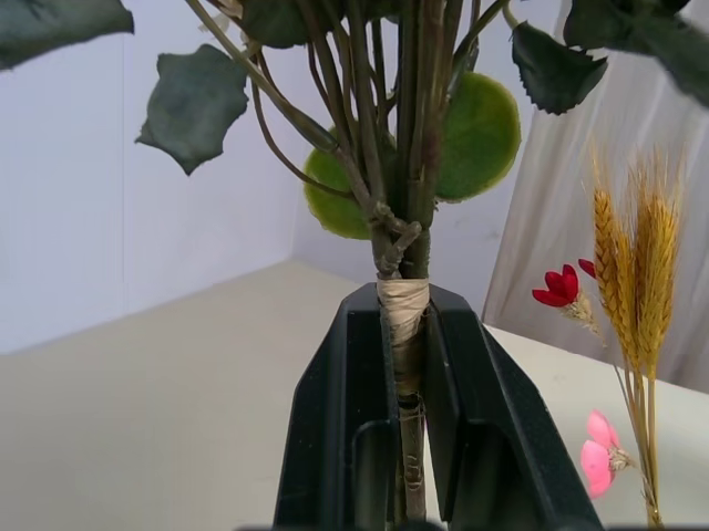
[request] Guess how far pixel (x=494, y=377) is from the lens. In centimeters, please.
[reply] 7
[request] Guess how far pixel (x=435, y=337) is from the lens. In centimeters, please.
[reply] 8
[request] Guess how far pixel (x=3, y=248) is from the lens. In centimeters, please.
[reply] 43
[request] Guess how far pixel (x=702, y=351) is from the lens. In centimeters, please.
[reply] 90
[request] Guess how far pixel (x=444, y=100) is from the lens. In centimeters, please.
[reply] 8
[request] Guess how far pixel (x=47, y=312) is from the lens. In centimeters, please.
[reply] 49
